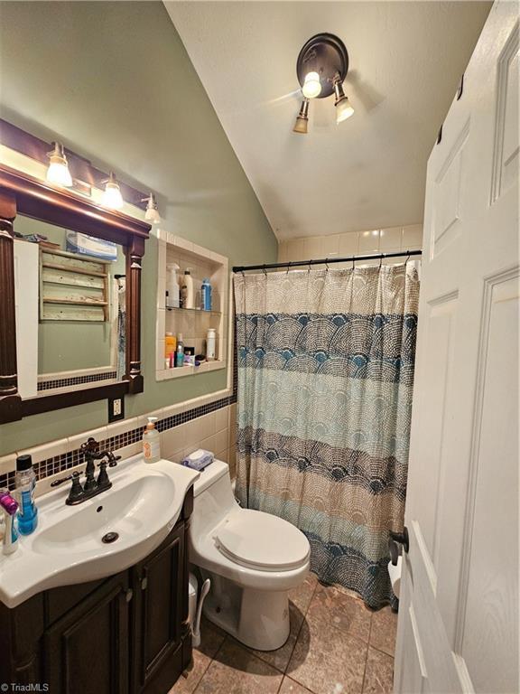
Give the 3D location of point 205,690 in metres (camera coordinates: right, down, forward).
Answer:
(-0.23, 1.45, 1.18)

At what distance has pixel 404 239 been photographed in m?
2.02

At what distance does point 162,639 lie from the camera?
1.10 m

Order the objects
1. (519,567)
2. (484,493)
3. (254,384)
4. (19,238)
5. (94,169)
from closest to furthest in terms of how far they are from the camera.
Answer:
(519,567) → (484,493) → (19,238) → (94,169) → (254,384)

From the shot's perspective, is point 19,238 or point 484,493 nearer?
point 484,493

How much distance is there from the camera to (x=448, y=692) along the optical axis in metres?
0.49

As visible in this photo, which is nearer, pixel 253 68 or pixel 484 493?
pixel 484 493

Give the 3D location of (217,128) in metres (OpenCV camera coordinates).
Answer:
(-0.25, -1.26, 1.62)

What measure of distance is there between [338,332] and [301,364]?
0.31 m

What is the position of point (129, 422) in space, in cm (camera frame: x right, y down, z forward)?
(-62, 36, 134)

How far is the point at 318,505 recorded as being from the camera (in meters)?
1.78

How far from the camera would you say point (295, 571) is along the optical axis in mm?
1263

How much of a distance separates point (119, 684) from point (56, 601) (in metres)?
0.47

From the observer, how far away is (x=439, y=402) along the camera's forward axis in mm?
639

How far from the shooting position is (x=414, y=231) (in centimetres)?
198

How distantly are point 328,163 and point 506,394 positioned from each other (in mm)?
1784

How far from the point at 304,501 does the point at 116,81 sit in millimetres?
2376

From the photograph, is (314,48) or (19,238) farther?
(314,48)

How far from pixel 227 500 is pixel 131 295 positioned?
48.4 inches

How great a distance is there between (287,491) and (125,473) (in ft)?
3.57

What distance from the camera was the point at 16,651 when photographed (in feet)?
2.27

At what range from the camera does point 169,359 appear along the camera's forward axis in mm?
1550

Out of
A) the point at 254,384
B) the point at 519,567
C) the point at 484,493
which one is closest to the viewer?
the point at 519,567
